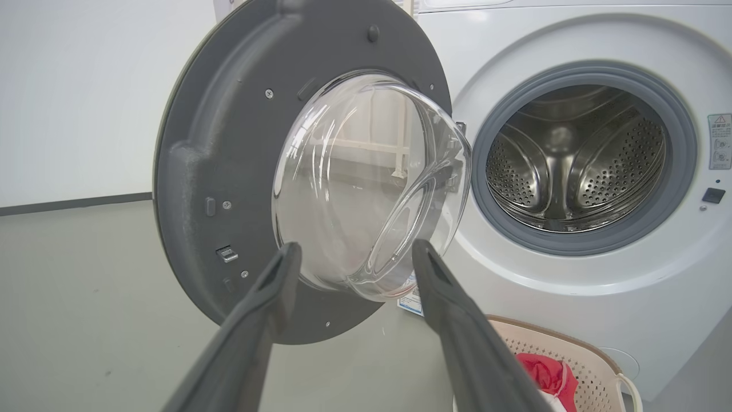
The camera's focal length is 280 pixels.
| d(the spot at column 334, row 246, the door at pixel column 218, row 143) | 0.155 m |
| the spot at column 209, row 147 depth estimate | 0.218 m |
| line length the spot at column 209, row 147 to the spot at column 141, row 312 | 0.817 m |
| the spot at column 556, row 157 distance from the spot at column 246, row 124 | 0.848 m |
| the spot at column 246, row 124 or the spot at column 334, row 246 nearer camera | the spot at column 246, row 124 |
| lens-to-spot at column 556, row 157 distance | 0.782 m |
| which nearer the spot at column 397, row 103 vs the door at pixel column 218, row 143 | the door at pixel column 218, row 143 |
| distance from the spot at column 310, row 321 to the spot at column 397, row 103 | 0.291 m |
